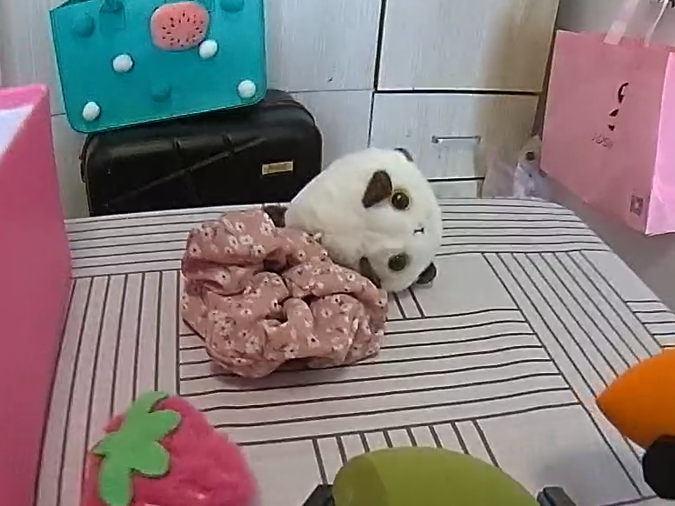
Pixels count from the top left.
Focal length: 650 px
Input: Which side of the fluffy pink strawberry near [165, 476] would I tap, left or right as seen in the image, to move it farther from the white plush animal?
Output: right
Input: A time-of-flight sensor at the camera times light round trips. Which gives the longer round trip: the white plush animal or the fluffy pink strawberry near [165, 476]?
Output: the white plush animal
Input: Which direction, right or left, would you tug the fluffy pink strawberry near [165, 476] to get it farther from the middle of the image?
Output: left
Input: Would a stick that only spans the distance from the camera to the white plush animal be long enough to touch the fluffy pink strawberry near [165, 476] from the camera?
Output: yes
